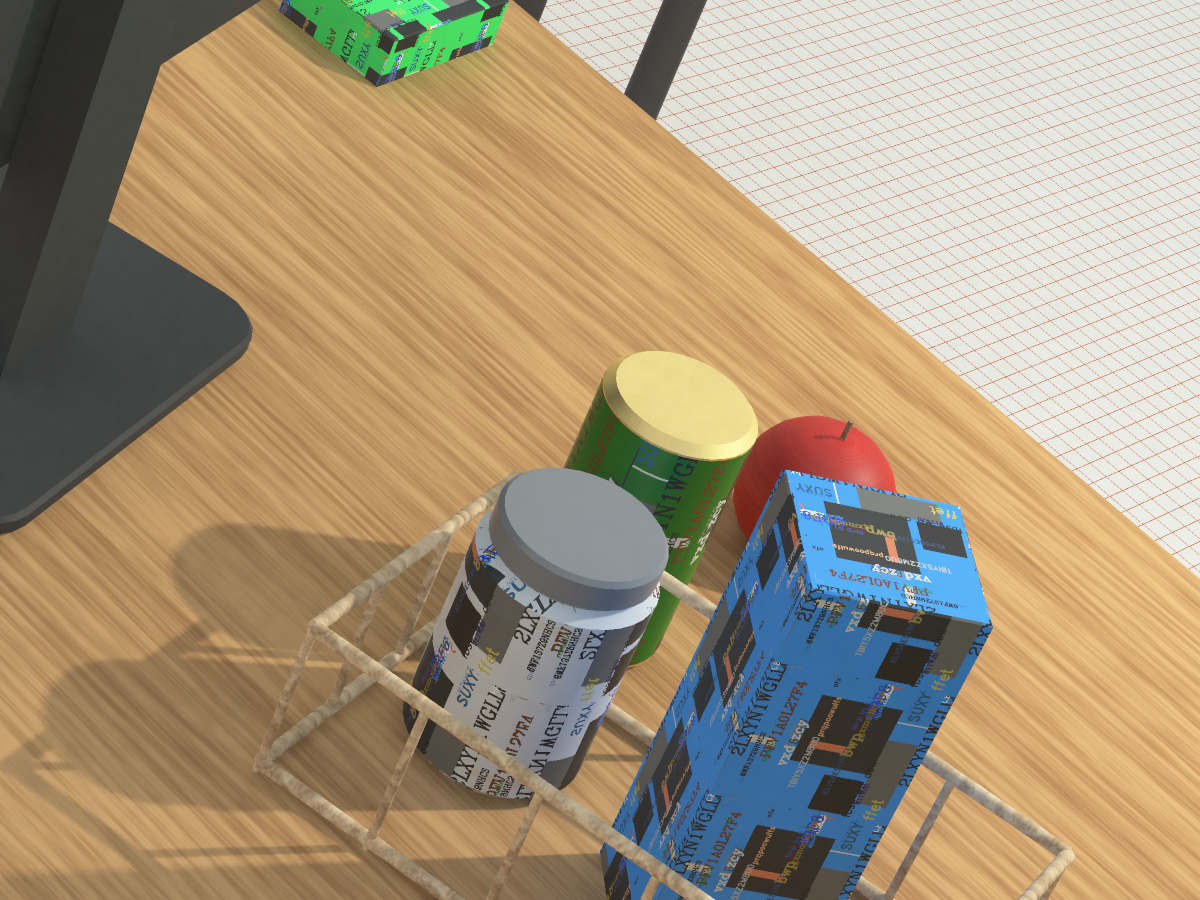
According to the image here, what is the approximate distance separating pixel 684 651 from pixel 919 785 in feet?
0.37

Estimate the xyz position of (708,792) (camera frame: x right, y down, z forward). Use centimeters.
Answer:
(3.9, 12.4, 148.2)

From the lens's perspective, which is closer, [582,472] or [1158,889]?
[582,472]

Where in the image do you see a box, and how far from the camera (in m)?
[807,697], 1.456 m

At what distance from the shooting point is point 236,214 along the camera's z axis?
1841 mm

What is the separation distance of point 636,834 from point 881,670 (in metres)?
0.15

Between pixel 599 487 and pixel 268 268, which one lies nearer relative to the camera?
pixel 599 487

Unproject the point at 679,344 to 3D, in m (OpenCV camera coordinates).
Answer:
(0.037, -0.049, 1.883)

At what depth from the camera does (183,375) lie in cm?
171.7

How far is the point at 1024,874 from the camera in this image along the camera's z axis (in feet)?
5.47

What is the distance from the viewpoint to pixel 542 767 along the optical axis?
1.58m

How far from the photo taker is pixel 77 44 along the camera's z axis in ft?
5.19

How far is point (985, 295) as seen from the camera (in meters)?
3.22

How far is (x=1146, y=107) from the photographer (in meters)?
3.55

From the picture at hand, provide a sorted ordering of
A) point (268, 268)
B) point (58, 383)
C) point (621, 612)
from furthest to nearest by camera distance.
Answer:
point (268, 268)
point (58, 383)
point (621, 612)

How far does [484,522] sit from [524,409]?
9.63 inches

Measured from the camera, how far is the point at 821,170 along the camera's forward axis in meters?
3.28

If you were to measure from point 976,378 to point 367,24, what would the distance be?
4.065 feet
